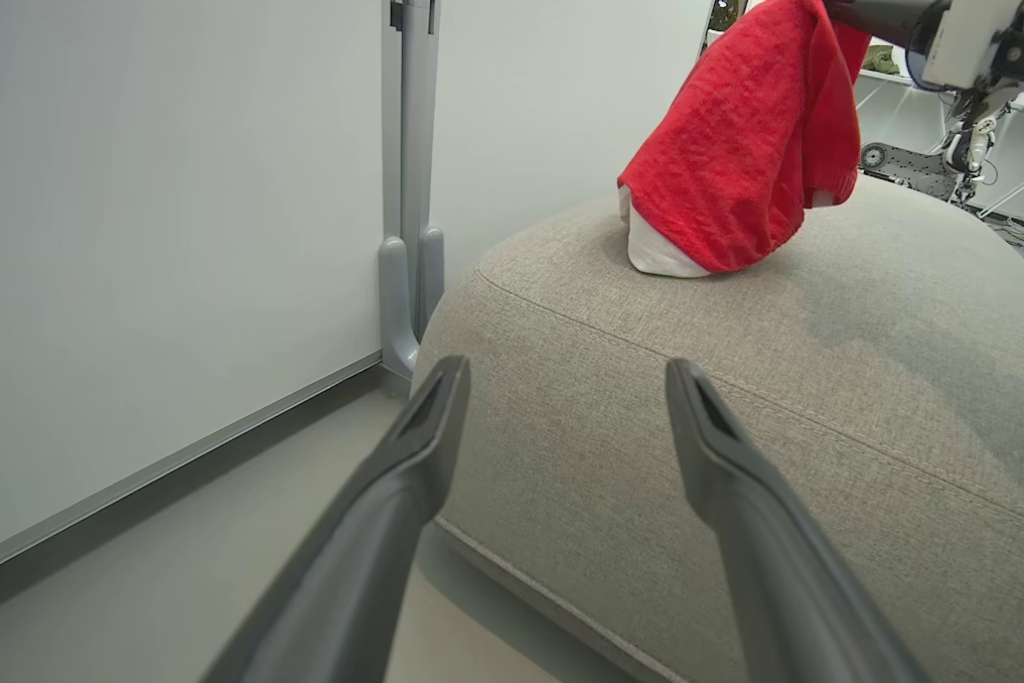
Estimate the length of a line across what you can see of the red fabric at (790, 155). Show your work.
Real size: about 13.3 cm
Edge pixels: (688, 79), (847, 197)
Size in the image = sqrt((847 - 688)^2 + (197 - 79)^2) = 198 px
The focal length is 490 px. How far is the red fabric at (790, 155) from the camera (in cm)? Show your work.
Distance from the camera = focal length * real size / size in the image = 490 * 13.3 / 198 = 32.9 cm
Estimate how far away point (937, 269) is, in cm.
41.7
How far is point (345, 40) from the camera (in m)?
0.46
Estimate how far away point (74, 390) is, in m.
0.37
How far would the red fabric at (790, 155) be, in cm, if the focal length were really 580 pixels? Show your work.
Distance from the camera = focal length * real size / size in the image = 580 * 13.3 / 198 = 39.0 cm
